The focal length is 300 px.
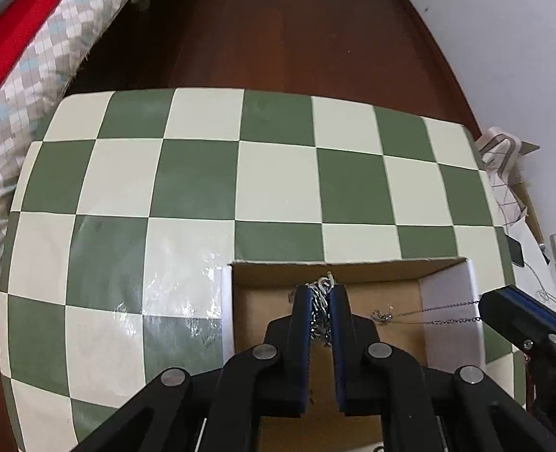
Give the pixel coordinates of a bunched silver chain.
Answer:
(322, 313)

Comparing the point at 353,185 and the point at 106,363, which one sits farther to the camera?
the point at 353,185

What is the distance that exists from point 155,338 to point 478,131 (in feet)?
3.963

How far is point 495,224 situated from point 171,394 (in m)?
0.385

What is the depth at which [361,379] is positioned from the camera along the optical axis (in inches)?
2.90

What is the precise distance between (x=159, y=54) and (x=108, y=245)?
946 millimetres

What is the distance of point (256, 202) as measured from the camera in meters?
0.259

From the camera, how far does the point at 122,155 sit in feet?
0.829

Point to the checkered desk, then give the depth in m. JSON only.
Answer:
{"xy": [200, 178], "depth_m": 0.258}

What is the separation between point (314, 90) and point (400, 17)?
961mm

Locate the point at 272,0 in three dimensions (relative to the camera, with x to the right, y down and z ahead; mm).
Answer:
(-63, -1046, 1091)

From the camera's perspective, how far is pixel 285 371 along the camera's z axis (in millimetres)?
78

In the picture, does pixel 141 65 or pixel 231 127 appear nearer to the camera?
pixel 231 127

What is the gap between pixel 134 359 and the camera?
199mm

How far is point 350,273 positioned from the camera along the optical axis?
205 mm

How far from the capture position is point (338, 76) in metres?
0.969

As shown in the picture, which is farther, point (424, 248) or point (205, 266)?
point (424, 248)

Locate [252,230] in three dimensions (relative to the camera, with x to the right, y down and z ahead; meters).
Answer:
(-0.022, 0.004, 0.250)

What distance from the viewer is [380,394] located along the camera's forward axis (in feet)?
0.221

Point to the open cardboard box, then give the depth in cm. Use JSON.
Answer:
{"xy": [440, 299], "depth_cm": 22.2}
